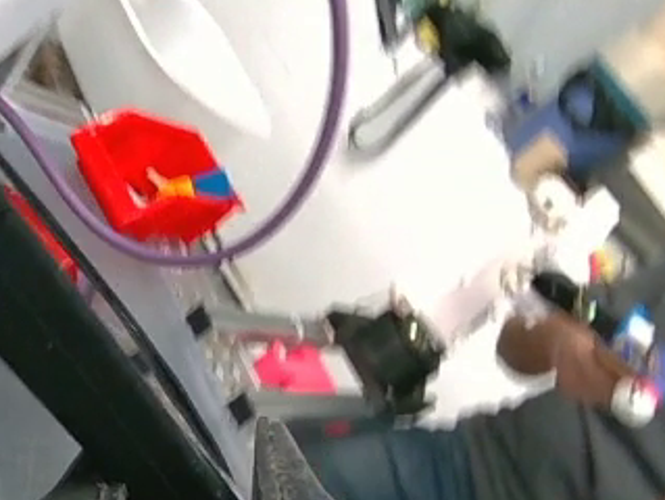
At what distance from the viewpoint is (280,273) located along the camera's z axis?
2.585 m

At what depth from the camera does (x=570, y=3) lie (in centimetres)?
264.5

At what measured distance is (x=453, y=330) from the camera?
3.551 ft

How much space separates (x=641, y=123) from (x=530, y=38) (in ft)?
1.703

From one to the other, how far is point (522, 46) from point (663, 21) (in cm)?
44.4

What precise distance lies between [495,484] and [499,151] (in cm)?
149.8

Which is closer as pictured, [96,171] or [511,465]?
[96,171]

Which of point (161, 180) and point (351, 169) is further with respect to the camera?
point (351, 169)

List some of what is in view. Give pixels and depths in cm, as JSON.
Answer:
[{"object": "phone", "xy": [78, 388], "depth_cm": 9.4}]

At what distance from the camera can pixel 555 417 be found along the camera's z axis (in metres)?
1.008

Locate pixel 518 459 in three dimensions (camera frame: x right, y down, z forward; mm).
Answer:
(221, 253, 1004)

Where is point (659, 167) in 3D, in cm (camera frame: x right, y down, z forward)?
(81.1, -19.9, 222.1)

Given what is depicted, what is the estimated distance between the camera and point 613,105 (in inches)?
91.86

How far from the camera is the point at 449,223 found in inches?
94.16

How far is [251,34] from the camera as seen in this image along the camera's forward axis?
2585 mm

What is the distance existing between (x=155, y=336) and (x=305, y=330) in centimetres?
26.3

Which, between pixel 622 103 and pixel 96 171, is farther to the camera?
pixel 622 103

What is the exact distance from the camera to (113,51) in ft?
3.592
